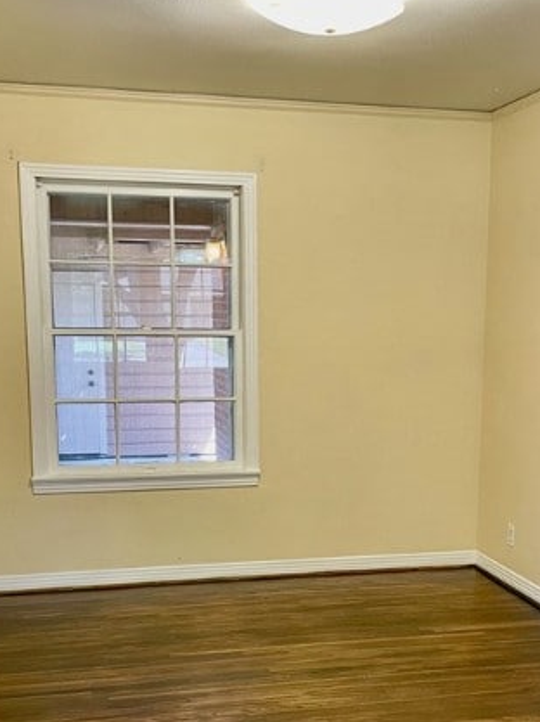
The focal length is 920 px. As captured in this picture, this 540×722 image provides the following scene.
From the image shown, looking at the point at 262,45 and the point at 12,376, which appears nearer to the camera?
the point at 262,45

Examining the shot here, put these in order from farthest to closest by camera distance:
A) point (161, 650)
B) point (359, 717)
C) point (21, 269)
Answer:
point (21, 269), point (161, 650), point (359, 717)

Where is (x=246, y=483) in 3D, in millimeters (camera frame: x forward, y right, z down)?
(4930, -126, 667)

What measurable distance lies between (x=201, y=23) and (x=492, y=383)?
2.48 meters

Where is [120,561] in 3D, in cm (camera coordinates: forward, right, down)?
(482, -80, 107)

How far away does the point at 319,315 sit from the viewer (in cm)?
498

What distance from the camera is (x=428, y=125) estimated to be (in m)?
5.06

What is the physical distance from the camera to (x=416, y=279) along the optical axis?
16.7 ft

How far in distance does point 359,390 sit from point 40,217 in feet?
6.12

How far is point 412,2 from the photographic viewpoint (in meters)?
3.36

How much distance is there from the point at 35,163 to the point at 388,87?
1748 millimetres

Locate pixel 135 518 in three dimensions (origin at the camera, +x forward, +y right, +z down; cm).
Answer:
(483, -71, 84)

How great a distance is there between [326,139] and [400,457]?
5.75ft

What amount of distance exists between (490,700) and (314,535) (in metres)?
1.83

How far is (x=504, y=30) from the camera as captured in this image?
144 inches

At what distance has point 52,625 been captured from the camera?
4.18 meters

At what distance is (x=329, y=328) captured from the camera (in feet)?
16.4

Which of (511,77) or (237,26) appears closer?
(237,26)

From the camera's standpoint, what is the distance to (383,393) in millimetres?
5076

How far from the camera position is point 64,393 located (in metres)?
4.79

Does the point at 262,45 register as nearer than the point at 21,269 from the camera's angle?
Yes

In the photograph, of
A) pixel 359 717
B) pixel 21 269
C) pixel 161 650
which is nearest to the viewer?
pixel 359 717

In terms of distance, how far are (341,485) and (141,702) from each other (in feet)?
6.64
